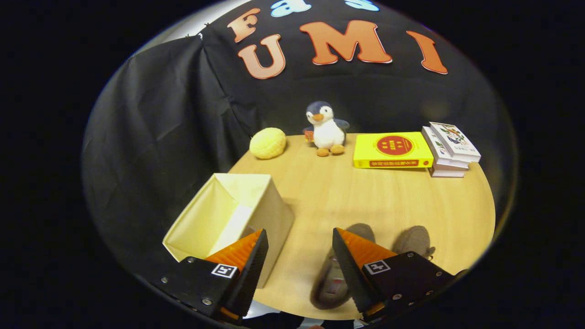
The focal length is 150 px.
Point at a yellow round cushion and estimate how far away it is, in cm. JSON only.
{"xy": [268, 143], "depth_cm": 59.6}
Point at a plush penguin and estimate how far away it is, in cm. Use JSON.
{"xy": [325, 129], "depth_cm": 51.8}
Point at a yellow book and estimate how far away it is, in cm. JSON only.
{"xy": [392, 150], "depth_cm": 40.2}
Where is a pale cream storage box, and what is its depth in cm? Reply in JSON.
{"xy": [215, 214], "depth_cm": 36.4}
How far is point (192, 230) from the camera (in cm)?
28.6
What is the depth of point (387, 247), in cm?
23.7
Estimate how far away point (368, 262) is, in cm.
7.3
